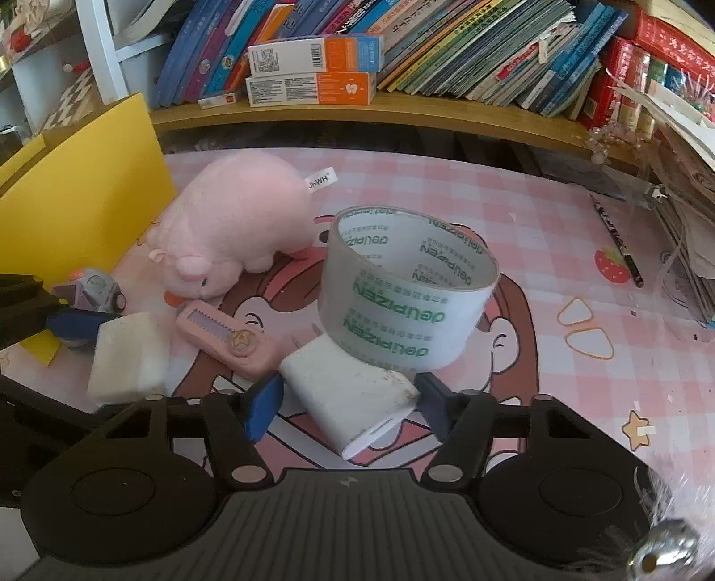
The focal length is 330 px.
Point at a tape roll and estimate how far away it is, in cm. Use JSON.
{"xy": [405, 291], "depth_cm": 12.0}
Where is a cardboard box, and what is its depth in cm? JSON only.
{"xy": [309, 87], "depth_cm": 31.0}
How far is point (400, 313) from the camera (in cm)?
12.5
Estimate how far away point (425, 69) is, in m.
0.310
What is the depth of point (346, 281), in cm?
13.3
